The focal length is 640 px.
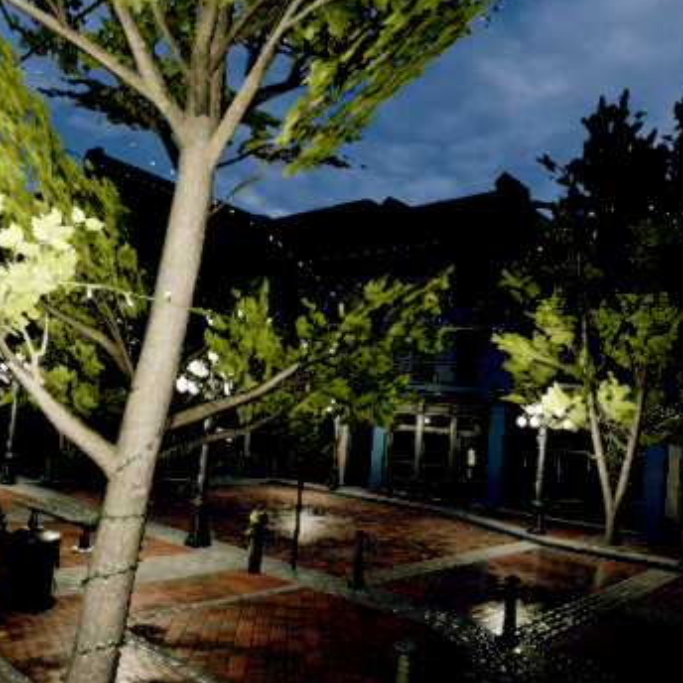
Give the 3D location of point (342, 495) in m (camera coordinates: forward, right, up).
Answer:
(22.41, 0.02, -5.63)

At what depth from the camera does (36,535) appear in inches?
281

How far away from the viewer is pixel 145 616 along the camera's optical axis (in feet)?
24.0

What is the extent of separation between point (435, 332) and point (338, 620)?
14.9ft

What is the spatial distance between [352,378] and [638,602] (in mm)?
8621

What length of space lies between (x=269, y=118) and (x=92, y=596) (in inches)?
176

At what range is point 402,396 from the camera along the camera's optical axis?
5.67 meters

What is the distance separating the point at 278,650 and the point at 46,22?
5.99 metres

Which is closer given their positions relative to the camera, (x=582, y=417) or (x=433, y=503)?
(x=582, y=417)

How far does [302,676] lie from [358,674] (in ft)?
2.00

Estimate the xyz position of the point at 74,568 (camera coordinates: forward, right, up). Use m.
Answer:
(9.15, -4.01, -3.44)

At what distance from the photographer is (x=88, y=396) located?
19.4 meters

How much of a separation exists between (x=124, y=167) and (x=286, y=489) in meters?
16.9

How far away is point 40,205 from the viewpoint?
401 cm

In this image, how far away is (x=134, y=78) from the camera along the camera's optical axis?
4.08 metres

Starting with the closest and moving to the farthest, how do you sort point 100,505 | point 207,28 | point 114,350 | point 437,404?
point 207,28, point 114,350, point 100,505, point 437,404

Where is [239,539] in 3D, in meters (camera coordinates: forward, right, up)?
(13.17, -2.19, -4.27)

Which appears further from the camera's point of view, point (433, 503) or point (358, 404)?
point (433, 503)

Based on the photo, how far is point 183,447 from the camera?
15.6 feet

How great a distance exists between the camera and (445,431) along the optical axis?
911 inches

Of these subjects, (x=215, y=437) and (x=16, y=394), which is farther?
(x=16, y=394)

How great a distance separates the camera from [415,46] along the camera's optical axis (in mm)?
4522

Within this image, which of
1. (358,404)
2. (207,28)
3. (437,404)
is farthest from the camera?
(437,404)
